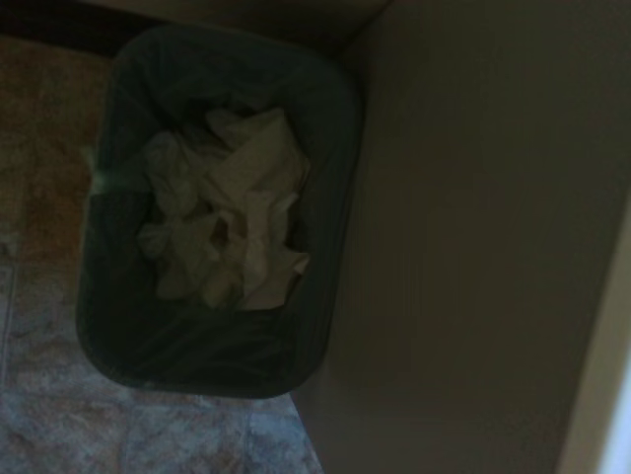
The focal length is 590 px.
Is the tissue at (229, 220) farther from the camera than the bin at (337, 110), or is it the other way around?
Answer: The tissue
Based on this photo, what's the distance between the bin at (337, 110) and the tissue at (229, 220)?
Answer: About 265 mm
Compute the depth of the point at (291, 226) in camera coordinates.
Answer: About 869 mm
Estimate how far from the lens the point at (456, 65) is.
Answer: About 422 mm
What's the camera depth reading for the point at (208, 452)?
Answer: About 1046 mm
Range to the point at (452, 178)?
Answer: About 405 mm
